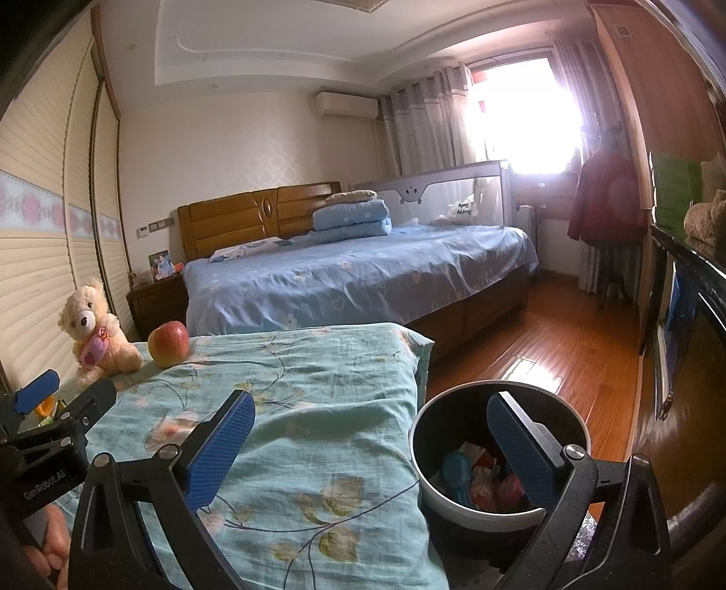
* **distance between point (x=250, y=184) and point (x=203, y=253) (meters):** 0.827
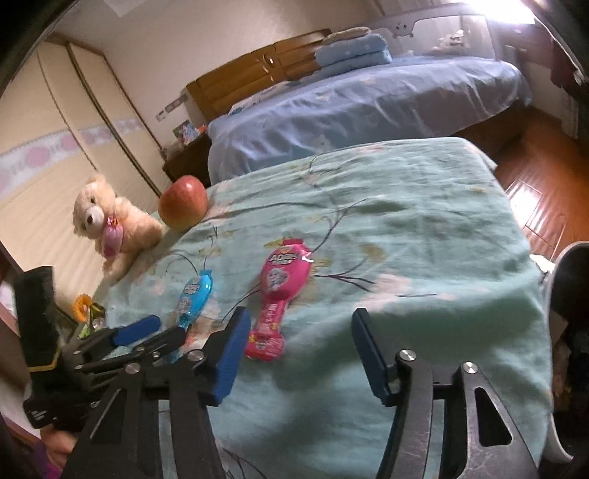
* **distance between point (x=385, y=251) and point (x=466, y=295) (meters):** 0.071
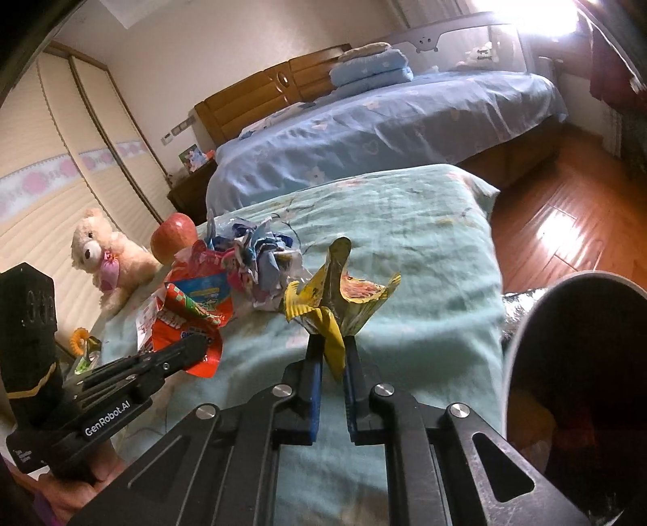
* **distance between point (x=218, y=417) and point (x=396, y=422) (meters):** 0.054
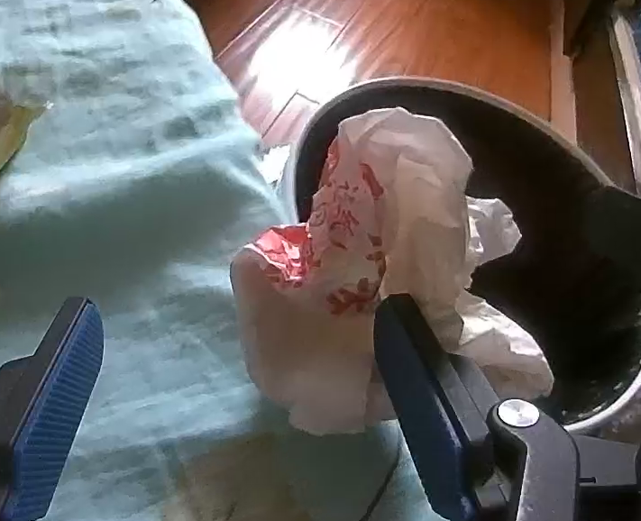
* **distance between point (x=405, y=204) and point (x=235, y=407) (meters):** 0.075
